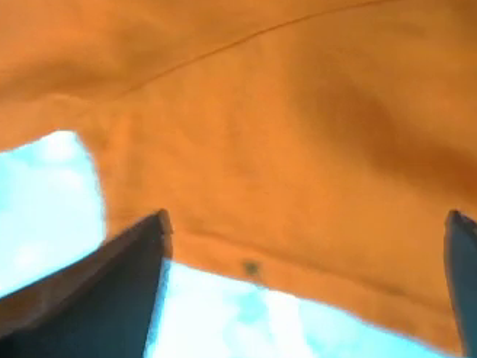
Q1. Is the orange cloth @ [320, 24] at a distance of less than 200 mm from the tips of the gripper fingers?
(A) Yes
(B) No
A1. (A) Yes

